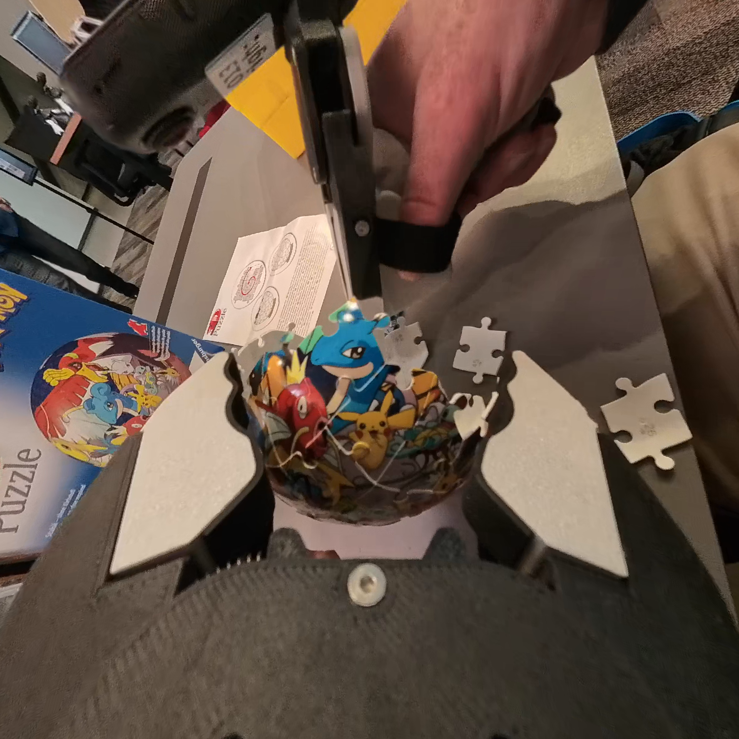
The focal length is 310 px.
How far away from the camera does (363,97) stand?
0.360 feet

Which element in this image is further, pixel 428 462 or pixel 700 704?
pixel 428 462

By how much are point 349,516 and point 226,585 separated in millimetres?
69

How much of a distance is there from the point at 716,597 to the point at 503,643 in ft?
0.129

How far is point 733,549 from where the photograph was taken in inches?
6.66

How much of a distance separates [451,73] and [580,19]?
1.77 inches

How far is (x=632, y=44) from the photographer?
2.986ft

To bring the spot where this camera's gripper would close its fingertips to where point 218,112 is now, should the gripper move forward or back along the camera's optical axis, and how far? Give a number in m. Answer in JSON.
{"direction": "forward", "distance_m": 2.224}

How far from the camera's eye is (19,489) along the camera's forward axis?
20.4cm

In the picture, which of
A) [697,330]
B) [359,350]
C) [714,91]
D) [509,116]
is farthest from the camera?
[714,91]

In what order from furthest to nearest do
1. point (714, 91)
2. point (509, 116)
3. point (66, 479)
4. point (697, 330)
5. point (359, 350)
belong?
point (714, 91)
point (66, 479)
point (697, 330)
point (509, 116)
point (359, 350)

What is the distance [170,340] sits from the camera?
31.6 cm

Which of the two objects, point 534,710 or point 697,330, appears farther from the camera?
point 697,330

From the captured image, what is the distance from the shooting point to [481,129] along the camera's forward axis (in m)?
0.117

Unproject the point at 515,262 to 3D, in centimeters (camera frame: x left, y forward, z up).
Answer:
(-8.9, 18.8, 6.5)

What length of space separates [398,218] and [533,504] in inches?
5.01

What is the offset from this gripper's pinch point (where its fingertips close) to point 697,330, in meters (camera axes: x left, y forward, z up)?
(-0.166, 0.015, 0.009)

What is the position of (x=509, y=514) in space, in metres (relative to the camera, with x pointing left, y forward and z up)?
(-0.028, 0.063, -0.029)

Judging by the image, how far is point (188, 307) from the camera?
462 millimetres

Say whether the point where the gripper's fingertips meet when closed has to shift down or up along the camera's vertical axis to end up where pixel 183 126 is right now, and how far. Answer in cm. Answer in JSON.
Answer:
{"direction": "up", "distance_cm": 9.3}

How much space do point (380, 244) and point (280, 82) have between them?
0.304 metres

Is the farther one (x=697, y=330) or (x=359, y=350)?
(x=697, y=330)

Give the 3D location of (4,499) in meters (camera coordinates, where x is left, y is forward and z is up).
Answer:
(0.232, 0.197, -0.083)

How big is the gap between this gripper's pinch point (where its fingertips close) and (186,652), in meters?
0.115

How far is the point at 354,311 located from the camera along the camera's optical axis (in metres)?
0.106

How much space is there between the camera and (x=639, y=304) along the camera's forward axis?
14.7 cm

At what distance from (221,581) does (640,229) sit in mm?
270
